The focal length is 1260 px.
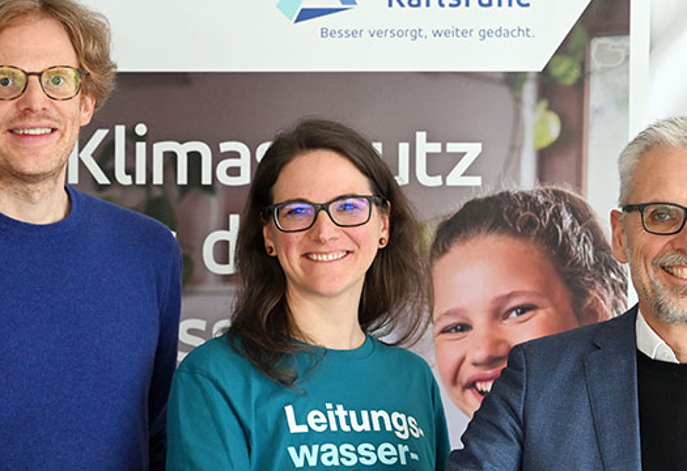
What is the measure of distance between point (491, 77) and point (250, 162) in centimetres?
56

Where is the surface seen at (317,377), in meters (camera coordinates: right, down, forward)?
(-0.04, 0.21, 1.87)

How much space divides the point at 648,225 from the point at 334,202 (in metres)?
0.48

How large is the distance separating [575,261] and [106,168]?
1.06 metres

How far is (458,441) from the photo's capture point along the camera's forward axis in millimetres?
2787

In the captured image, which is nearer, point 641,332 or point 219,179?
point 641,332

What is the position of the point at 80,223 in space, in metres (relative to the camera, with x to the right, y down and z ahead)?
(-0.42, -0.02, 2.05)

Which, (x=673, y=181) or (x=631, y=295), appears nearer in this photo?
(x=673, y=181)

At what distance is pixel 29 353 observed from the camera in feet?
6.32

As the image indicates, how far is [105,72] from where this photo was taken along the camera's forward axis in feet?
6.92

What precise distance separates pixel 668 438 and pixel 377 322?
57 cm

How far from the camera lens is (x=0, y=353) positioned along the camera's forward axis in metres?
1.92

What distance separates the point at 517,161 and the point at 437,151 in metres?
0.18

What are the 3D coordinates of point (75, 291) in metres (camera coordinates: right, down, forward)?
(-0.42, 0.09, 1.99)

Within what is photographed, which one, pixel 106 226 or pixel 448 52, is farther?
pixel 448 52

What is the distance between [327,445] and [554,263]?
1.04 m

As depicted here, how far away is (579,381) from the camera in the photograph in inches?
70.1

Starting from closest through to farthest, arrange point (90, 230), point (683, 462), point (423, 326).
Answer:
point (683, 462) < point (90, 230) < point (423, 326)

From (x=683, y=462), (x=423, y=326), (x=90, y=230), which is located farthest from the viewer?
(x=423, y=326)

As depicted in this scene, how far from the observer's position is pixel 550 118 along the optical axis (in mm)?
2714

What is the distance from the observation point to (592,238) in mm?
2710

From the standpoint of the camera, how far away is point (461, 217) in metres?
2.75

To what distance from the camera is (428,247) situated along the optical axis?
2738mm
